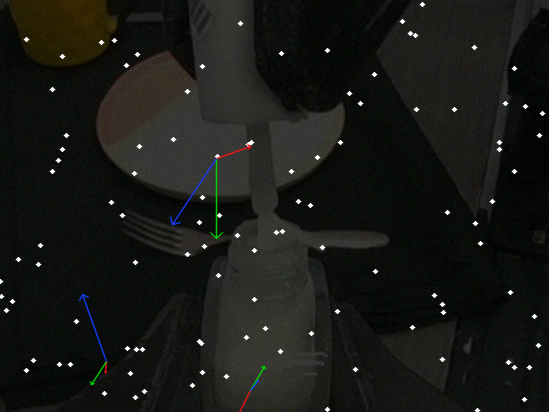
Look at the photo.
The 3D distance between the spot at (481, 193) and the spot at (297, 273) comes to 496 mm.
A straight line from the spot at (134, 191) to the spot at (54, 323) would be 133 mm long.
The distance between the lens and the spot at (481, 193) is 582 mm.
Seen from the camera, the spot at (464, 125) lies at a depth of 643 mm.
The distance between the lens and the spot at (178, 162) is 588 mm.
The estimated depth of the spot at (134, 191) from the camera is 569 mm.
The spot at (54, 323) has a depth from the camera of 475 mm.
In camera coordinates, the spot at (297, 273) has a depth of 114 mm.
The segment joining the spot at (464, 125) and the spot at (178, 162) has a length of 253 mm.
